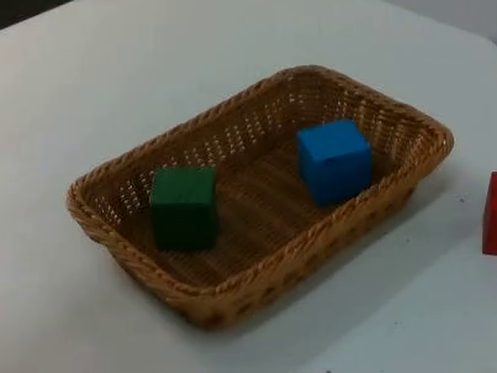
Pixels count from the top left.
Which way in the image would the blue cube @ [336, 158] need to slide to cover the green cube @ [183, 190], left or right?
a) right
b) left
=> b
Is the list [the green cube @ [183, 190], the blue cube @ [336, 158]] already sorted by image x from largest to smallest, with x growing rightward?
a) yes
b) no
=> b
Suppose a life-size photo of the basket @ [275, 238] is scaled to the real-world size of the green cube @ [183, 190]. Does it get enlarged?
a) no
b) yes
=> a
